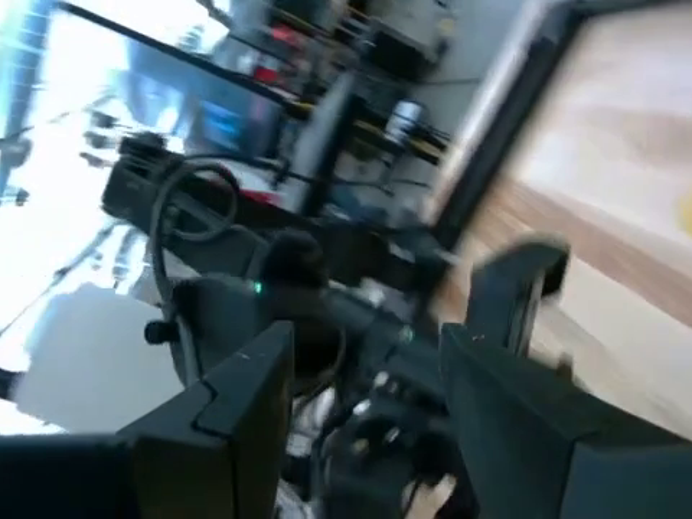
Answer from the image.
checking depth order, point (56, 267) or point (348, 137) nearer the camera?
The nearer one is point (348, 137).
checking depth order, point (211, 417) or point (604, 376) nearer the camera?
The nearer one is point (211, 417).
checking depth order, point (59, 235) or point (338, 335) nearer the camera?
The nearer one is point (338, 335).
